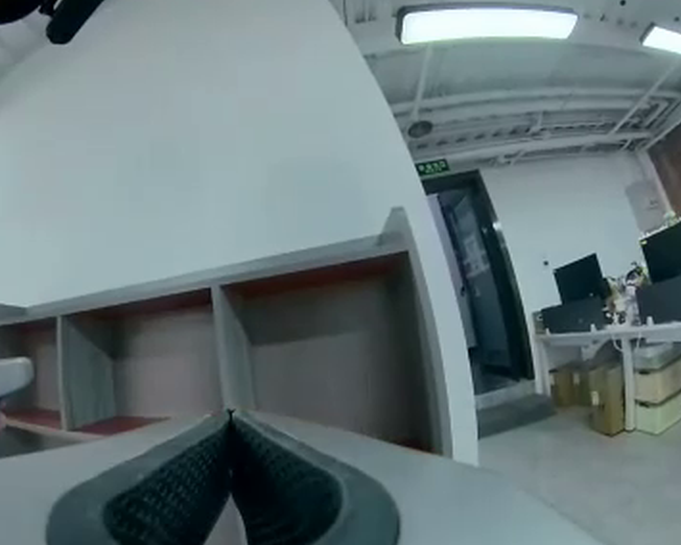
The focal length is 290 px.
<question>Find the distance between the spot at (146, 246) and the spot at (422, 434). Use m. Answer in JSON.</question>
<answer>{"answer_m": 0.595}</answer>
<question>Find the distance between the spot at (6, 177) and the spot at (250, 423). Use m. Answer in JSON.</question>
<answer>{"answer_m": 1.245}</answer>
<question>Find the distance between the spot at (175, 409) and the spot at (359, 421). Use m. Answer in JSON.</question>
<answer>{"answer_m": 0.323}</answer>
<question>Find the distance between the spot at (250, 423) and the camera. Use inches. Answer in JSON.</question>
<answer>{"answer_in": 3.6}</answer>
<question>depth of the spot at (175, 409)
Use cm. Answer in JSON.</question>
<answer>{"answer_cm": 43.5}</answer>
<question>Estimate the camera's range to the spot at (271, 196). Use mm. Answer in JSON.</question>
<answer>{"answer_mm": 523}</answer>
